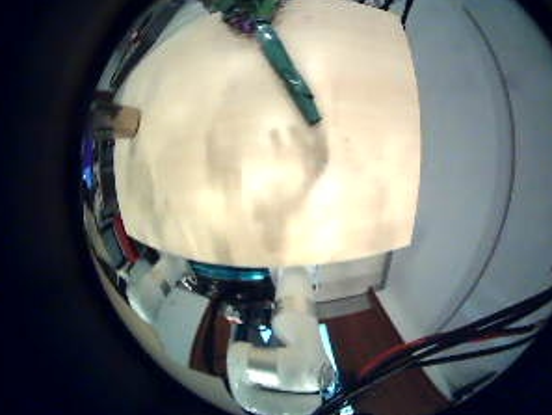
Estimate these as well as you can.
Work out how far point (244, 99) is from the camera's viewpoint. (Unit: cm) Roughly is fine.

25 centimeters

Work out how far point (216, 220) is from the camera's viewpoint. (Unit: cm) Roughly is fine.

35 centimeters

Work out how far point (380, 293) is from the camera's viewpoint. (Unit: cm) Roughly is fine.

110 centimeters

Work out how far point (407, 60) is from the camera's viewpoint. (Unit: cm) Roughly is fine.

11 centimeters

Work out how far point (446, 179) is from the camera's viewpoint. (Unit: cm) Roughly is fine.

32 centimeters

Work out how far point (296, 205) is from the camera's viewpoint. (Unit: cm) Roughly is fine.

30 centimeters

